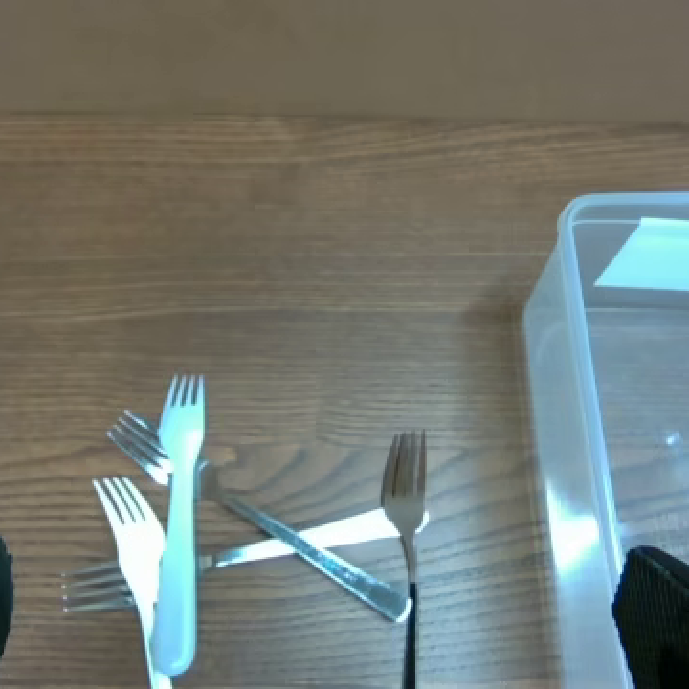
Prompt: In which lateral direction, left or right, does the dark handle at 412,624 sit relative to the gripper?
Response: right

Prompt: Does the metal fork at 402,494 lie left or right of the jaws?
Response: right

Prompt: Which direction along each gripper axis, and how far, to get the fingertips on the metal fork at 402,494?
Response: right 1.9 inches, down 6.2 inches, forward 8.2 inches

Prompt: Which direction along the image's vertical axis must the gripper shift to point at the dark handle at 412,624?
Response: down

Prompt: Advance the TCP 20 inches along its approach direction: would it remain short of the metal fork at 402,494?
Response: no

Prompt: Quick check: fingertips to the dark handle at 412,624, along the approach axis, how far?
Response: 6.1 inches

